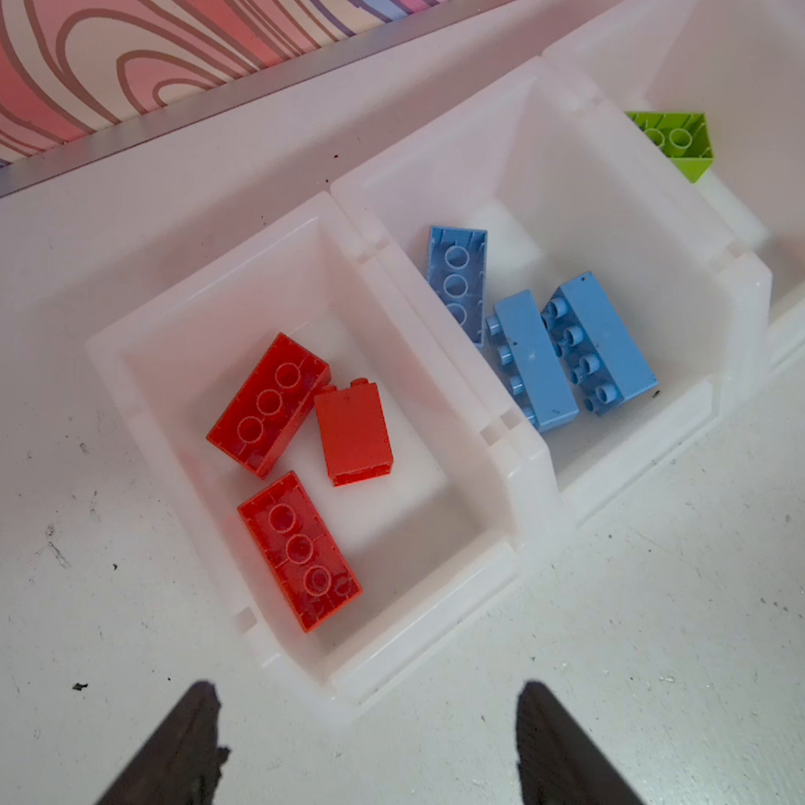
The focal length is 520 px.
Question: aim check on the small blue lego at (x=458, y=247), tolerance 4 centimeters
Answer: nope

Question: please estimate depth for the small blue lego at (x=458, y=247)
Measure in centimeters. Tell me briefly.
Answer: Close to 28.3 centimeters.

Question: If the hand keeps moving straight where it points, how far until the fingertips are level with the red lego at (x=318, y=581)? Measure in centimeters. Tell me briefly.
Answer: Something like 12.7 centimeters.

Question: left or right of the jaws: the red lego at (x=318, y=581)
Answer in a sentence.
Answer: Pretty sure it's left.

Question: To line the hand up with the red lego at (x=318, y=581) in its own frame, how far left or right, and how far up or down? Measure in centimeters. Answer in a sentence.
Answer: Go 2.0 centimeters left and 8.7 centimeters down.

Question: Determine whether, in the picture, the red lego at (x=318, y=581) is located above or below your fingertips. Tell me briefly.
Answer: In the picture, the red lego at (x=318, y=581) is above the fingertips.

